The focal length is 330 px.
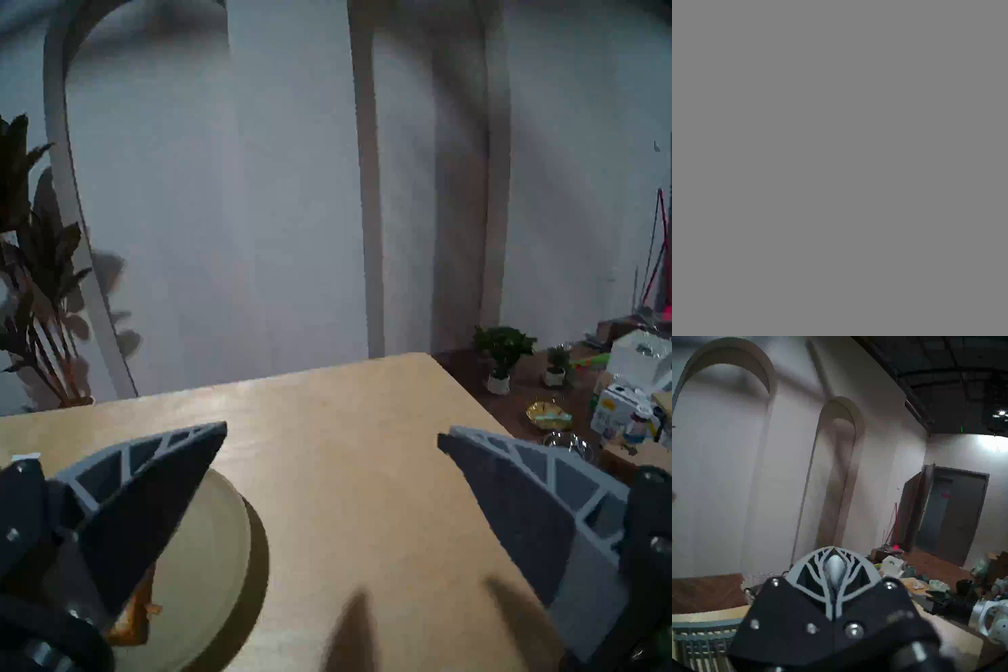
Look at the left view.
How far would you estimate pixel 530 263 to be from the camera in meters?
1.741

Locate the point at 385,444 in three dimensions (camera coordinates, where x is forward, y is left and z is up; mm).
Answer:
(319, -48, -106)

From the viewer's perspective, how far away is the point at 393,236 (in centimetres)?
175.0

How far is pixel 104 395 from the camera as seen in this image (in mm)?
1526

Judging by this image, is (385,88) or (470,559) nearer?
(470,559)

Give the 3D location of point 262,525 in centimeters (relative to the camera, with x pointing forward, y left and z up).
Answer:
(24.6, 5.7, -14.8)

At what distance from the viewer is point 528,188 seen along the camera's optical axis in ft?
5.193

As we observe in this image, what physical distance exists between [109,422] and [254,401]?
0.597 feet

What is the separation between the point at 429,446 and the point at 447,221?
1727 millimetres

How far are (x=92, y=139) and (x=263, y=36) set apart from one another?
877 mm

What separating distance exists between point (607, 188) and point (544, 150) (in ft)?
1.876

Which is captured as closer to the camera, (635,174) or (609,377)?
(609,377)

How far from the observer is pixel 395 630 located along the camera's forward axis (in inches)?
6.70

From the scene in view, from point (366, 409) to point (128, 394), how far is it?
1720 mm

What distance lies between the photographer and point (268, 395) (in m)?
0.410

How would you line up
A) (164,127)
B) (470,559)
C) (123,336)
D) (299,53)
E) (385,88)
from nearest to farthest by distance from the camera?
(470,559) < (299,53) < (164,127) < (385,88) < (123,336)

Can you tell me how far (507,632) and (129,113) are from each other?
75.43 inches

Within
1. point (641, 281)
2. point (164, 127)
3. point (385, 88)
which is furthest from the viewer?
point (641, 281)

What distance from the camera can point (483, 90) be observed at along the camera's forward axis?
61.01 inches

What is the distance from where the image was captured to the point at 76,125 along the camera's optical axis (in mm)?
1236

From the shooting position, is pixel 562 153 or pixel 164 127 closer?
pixel 164 127

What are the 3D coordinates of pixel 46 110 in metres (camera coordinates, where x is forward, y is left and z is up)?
(1.042, 1.192, 0.929)

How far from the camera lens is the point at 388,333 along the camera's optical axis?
195.8 centimetres
